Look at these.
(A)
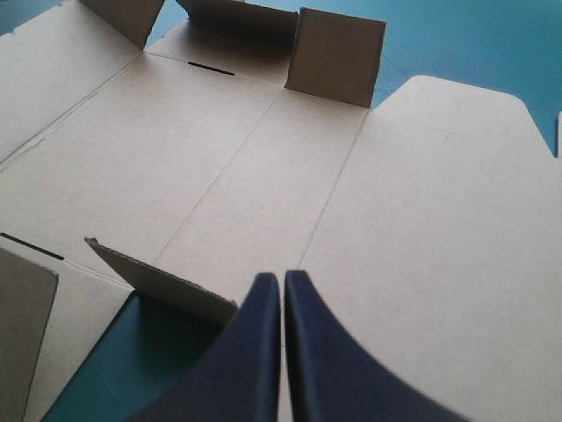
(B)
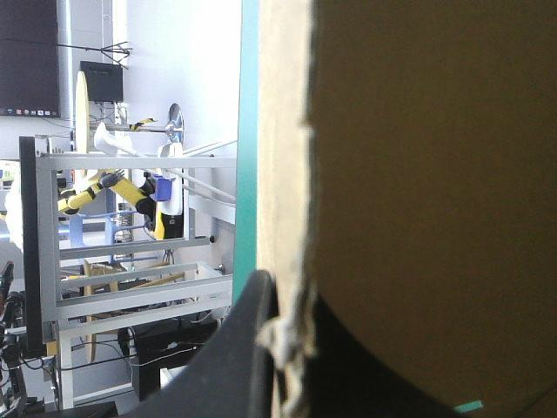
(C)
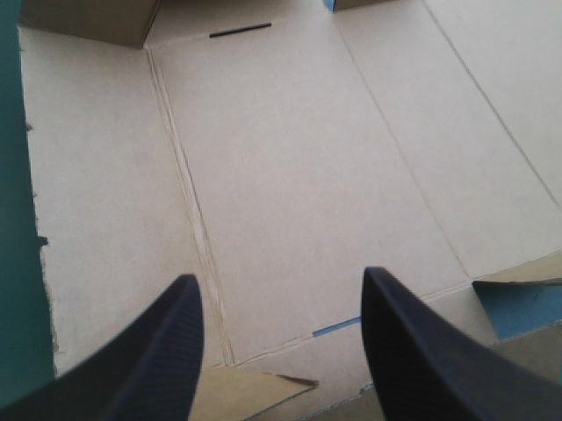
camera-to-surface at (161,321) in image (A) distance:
29 centimetres
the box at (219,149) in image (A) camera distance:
41 centimetres
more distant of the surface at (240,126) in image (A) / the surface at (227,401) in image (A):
the surface at (240,126) in image (A)
